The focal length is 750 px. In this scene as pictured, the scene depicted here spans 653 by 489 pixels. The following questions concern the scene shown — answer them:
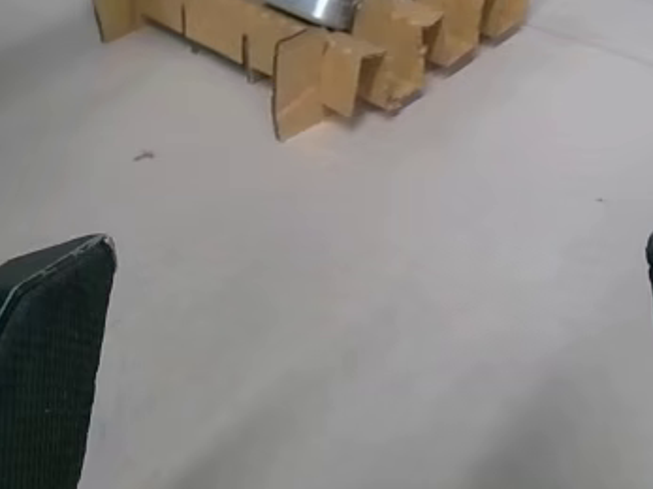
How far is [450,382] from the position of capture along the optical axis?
23.3 cm

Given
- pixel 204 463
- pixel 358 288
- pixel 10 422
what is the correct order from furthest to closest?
pixel 358 288
pixel 204 463
pixel 10 422

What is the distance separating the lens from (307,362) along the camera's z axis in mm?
239

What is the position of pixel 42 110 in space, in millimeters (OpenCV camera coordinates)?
(-134, -63, 342)

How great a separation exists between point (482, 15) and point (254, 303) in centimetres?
21.0

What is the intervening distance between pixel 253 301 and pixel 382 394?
5.6 cm

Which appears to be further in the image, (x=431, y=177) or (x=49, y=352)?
(x=431, y=177)

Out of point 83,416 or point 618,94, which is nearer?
point 83,416

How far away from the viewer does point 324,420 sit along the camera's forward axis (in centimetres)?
22.3

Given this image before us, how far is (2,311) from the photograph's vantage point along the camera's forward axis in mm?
71

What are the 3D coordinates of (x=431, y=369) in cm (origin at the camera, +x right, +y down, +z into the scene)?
(3.3, 3.9, 23.7)

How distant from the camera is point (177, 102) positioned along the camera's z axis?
350 millimetres

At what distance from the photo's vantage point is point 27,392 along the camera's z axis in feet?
0.237

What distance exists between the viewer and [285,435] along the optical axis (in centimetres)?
21.9

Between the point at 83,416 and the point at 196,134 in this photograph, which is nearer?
the point at 83,416

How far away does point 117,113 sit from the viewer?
0.343 m

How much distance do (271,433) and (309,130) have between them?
155mm

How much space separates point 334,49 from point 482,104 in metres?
0.081

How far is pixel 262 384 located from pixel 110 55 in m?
0.226

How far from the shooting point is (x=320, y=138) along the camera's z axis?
326 mm

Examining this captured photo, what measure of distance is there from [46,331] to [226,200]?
0.720 feet

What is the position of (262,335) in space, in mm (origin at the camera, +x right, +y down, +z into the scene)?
(-21, 30, 246)

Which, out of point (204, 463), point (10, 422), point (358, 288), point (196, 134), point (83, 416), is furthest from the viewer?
point (196, 134)
